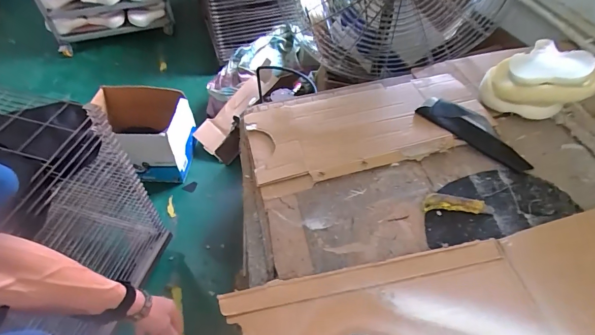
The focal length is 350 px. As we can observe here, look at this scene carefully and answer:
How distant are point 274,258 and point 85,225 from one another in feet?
3.352

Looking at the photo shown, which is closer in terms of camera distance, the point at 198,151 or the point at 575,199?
the point at 575,199

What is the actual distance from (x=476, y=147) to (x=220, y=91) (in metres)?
1.578

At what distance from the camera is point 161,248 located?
1506 mm

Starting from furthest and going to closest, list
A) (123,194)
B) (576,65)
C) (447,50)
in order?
1. (123,194)
2. (447,50)
3. (576,65)

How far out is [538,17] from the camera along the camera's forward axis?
1393 millimetres

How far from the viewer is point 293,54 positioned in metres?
2.052

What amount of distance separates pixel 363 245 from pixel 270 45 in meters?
1.832

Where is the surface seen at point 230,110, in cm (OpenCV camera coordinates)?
(-37.9, -32.4, 199.5)

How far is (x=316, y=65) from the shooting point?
2.007m

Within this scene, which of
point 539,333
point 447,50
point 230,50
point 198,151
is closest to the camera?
point 539,333

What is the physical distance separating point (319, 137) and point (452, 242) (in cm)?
38.2

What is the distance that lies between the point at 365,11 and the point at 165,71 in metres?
2.031

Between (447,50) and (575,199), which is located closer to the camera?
(575,199)

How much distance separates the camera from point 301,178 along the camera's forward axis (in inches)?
32.50

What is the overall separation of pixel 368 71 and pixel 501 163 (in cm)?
53.5

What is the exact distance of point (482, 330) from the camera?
609 millimetres

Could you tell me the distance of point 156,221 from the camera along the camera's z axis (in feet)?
4.739

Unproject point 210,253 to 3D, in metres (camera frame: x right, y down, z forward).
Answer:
(-0.396, 0.392, 1.611)

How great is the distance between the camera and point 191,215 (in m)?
1.792

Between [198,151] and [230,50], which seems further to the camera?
[230,50]

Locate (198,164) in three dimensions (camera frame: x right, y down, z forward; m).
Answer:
(-0.554, -0.018, 1.961)

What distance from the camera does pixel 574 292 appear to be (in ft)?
2.067
